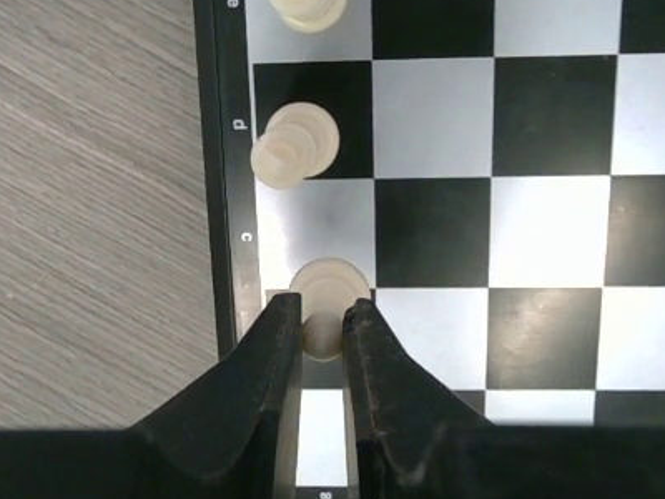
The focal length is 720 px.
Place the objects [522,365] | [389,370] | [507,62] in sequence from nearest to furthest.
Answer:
[389,370], [507,62], [522,365]

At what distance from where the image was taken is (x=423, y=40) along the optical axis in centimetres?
18.4

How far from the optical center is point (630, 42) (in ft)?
0.593

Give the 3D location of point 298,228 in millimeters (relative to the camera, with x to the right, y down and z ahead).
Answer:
(-9, -6, 201)

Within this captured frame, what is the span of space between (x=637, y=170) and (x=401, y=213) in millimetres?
64

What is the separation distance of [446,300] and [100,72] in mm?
120

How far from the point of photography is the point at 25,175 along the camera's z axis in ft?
0.719

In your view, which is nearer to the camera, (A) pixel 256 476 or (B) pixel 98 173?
(A) pixel 256 476

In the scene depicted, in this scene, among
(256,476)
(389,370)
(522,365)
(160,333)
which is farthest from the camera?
(160,333)

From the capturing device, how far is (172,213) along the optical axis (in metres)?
0.219

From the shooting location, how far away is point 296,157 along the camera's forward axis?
0.181 metres

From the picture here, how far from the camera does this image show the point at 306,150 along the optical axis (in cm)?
18.1

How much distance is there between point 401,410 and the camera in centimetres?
8.5

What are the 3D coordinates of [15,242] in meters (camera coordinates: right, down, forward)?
(-0.099, -0.002, 0.225)

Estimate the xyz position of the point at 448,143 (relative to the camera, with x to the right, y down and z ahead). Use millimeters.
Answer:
(31, -28, 191)

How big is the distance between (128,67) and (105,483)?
189 mm

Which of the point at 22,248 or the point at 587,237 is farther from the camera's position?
the point at 22,248

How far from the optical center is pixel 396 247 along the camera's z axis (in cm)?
20.1

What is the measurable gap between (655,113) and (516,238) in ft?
0.158

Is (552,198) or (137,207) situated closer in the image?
(552,198)

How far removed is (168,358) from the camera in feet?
0.765

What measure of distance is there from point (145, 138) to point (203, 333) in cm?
6.4

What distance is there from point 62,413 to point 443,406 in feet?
0.621
